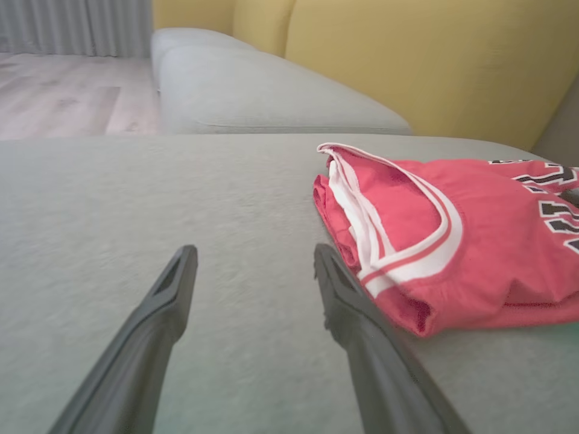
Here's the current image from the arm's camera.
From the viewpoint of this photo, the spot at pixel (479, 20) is 64 cm away.
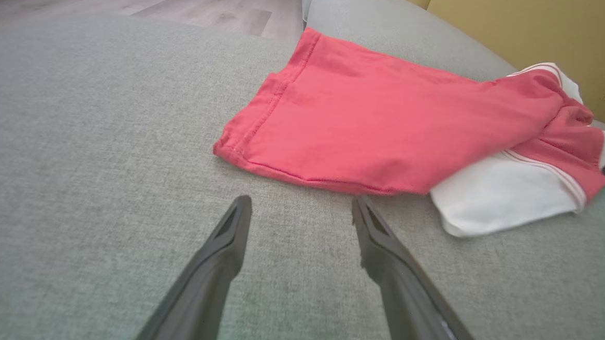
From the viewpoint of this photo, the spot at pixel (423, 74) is 32 cm away.
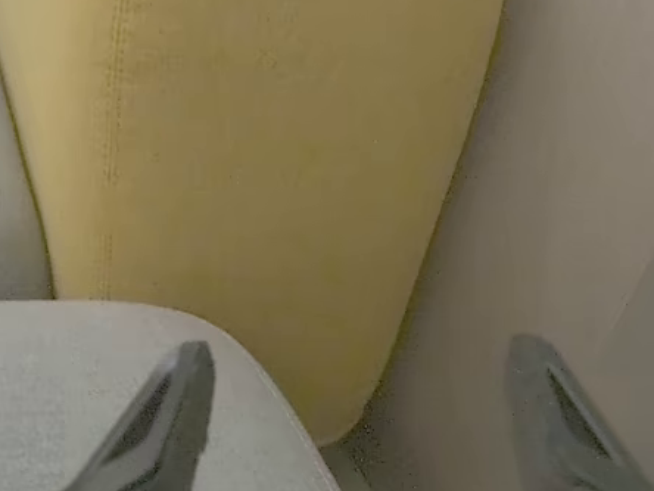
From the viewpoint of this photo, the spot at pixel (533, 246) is 53 cm away.
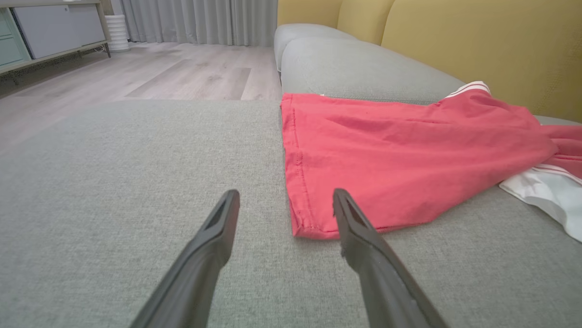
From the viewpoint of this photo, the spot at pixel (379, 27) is 155 cm away.
